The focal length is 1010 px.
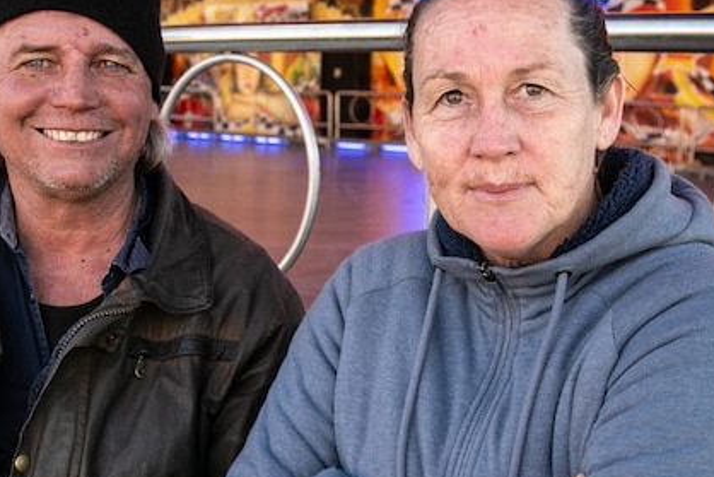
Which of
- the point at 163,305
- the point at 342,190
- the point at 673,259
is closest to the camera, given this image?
the point at 673,259

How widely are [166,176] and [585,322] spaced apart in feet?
2.44

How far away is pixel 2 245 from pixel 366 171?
9758 millimetres

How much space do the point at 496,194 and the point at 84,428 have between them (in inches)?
23.9

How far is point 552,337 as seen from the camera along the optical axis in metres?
1.03

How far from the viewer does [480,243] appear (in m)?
1.11

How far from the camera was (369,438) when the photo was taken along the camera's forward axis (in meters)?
1.10

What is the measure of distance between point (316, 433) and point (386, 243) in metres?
0.26

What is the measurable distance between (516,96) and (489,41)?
6 centimetres

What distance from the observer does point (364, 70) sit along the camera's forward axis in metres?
19.9

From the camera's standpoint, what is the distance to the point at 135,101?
1453 mm

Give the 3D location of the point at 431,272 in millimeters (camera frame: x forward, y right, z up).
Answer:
(1182, 87, -40)

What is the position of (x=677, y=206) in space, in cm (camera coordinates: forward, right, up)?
(108, 34, 3)

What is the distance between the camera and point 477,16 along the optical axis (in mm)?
1089

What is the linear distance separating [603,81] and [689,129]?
48.8 feet

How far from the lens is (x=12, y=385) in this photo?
135 cm

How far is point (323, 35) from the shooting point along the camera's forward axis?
210 cm

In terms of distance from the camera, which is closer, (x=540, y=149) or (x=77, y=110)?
(x=540, y=149)

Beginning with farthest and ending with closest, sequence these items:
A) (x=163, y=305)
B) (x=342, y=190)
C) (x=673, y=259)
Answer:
(x=342, y=190)
(x=163, y=305)
(x=673, y=259)

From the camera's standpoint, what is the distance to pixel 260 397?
1386mm

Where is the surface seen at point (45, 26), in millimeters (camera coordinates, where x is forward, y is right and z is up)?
(1401, -424, 287)

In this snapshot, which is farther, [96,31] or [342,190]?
[342,190]
